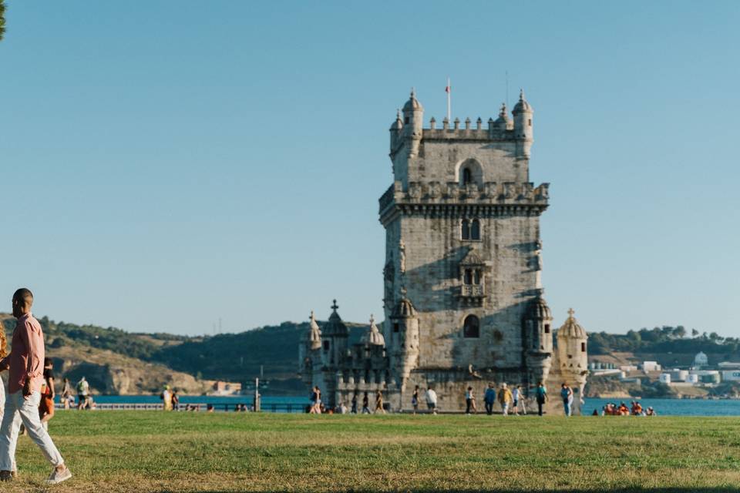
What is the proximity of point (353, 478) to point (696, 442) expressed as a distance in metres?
11.1

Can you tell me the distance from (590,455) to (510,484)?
590 cm

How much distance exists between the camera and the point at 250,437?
30594mm

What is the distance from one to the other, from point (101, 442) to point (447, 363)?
4743 centimetres

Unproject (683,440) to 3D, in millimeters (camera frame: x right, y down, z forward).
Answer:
(7261, 4492, 29656)

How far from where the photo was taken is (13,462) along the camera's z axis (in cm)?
2002

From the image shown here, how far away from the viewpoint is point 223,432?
3350cm

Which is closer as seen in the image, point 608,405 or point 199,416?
point 199,416

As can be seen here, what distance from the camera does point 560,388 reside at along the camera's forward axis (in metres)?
77.2

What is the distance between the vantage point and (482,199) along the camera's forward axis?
7531cm

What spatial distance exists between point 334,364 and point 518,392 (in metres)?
15.3

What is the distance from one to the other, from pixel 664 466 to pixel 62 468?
1056 cm

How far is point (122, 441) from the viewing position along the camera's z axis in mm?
29047

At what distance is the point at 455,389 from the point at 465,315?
437 centimetres

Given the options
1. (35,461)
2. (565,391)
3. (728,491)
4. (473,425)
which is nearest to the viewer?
(728,491)

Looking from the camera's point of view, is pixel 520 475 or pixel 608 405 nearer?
pixel 520 475

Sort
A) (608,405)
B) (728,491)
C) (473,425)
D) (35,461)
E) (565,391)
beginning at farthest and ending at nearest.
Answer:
(608,405) → (565,391) → (473,425) → (35,461) → (728,491)

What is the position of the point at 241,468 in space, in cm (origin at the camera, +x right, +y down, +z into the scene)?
(-227, 393, 2262)

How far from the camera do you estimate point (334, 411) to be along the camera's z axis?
7244cm

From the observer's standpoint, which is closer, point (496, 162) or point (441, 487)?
point (441, 487)

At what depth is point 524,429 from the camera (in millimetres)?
36062

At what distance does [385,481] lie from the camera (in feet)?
66.9

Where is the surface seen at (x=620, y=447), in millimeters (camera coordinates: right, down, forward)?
(5373, 4317, 27406)
